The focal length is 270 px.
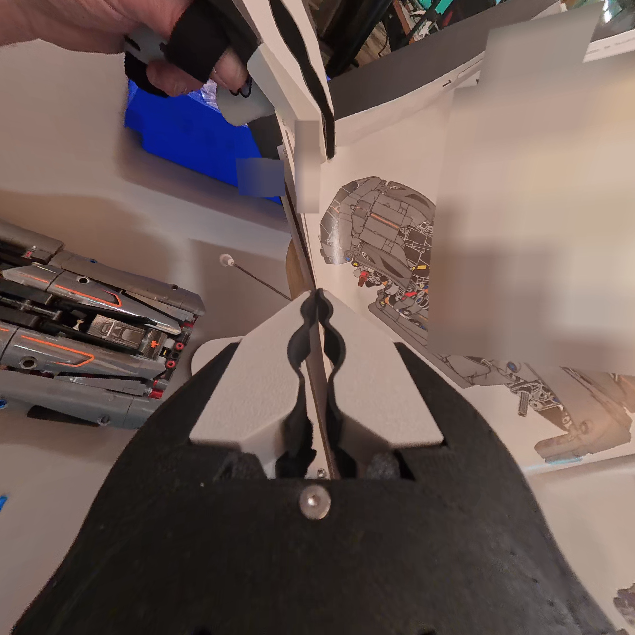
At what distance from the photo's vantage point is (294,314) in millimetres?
109

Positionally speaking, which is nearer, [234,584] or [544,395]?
[234,584]

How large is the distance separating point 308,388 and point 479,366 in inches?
9.92

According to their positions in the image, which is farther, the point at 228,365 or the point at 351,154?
the point at 351,154

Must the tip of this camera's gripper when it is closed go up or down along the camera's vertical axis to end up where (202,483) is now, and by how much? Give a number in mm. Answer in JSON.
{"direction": "down", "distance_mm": 49}

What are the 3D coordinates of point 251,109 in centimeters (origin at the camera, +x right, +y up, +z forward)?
(-4.1, 13.0, 16.6)

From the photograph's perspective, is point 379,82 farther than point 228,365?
Yes

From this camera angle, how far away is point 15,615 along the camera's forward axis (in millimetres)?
175

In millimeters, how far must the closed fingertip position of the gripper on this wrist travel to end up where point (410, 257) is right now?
59

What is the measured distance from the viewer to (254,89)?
0.517 ft

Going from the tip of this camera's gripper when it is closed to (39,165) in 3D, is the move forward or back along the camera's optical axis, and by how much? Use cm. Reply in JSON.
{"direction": "forward", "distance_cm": 10.6}

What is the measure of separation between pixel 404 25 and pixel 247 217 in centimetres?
204.8

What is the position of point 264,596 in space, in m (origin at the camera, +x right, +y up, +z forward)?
(-0.008, -0.041, 0.039)

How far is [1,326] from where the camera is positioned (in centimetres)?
16.2

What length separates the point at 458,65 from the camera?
0.709 feet

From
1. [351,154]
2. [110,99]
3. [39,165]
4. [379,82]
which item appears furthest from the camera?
[110,99]

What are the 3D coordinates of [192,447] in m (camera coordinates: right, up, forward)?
(-0.029, -0.030, 0.062)

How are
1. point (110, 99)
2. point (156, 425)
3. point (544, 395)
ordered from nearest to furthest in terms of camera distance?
point (156, 425), point (544, 395), point (110, 99)

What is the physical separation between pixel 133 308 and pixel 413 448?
221mm

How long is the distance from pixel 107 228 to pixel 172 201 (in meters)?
0.081

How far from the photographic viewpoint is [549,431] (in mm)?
126

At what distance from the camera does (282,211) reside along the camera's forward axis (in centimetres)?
43.2

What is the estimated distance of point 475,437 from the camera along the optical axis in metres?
0.065

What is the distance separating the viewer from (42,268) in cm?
18.4

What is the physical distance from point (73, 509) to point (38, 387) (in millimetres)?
107

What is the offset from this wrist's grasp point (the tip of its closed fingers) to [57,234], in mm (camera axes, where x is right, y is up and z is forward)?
(-244, 62, 97)

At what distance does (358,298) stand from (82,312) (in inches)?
7.57
